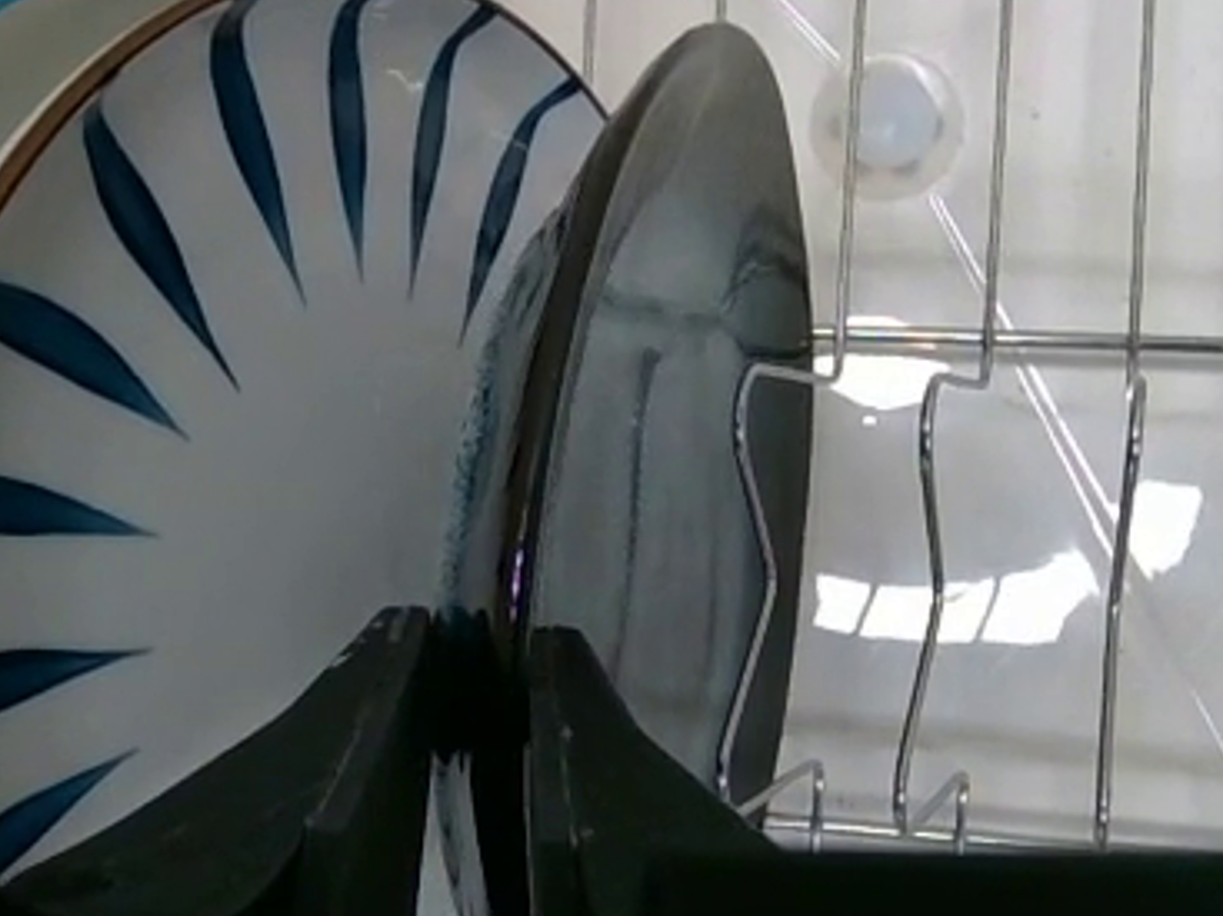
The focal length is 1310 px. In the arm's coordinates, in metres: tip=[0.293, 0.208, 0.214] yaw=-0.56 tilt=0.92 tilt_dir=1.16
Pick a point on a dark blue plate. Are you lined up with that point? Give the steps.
Dark blue plate: pixel (664, 351)
Where the gripper would land if lowered vertically: (476, 641)
Error right in the image ≈ 0.016 m
Error up in the image ≈ 0.040 m
Image right, in the arm's axes = (cos(yaw), sin(yaw)) = (cos(-0.56), sin(-0.56)) = (0.847, -0.531)
Image up, in the arm's axes = (-sin(yaw), cos(yaw)) = (0.531, 0.847)
Move = error right × image right + error up × image up = 0.016 × (0.847, -0.531) + 0.040 × (0.531, 0.847) = (0.035, 0.025) m
New position = tip + move = (0.293, 0.208) + (0.035, 0.025) = (0.328, 0.233) m
Length of the move = √(0.035² + 0.025²) = 0.043 m
Lined up (within 0.02 m)? 0.043 ≥ 0.02, so no
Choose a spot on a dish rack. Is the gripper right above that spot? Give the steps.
Dish rack: pixel (1131, 341)
Where the gripper would land if lowered vertically: (476, 641)
Error right in the image ≈ 0.112 m
Error up in the image ≈ 0.057 m
Image right, in the arm's axes = (cos(yaw), sin(yaw)) = (cos(-0.56), sin(-0.56)) = (0.847, -0.531)
Image up, in the arm's axes = (-sin(yaw), cos(yaw)) = (0.531, 0.847)
Move = error right × image right + error up × image up = 0.112 × (0.847, -0.531) + 0.057 × (0.531, 0.847) = (0.125, -0.011) m
New position = tip + move = (0.293, 0.208) + (0.125, -0.011) = (0.418, 0.197) m
Length of the move = √(0.125² + (-0.011)²) = 0.125 m
Lined up (within 0.02 m)? 0.125 ≥ 0.02, so no
